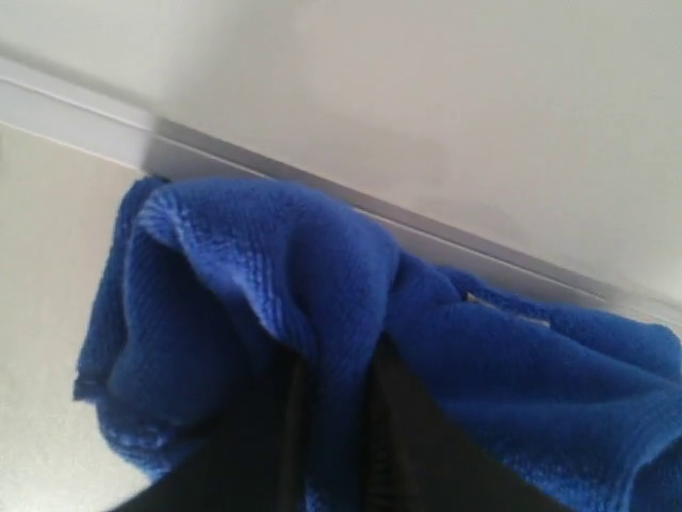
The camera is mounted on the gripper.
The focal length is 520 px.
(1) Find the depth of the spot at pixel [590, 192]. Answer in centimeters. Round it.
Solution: Roughly 15 cm.
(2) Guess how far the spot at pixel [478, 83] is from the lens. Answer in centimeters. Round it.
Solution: Roughly 13 cm.
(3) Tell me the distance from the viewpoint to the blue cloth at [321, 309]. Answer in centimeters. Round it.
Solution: Roughly 9 cm.
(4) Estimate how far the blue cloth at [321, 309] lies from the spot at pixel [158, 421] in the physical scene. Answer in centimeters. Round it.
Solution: Roughly 4 cm.
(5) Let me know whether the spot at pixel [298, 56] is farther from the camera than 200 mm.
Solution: No.
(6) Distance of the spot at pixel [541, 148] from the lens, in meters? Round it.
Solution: Roughly 0.14 m.
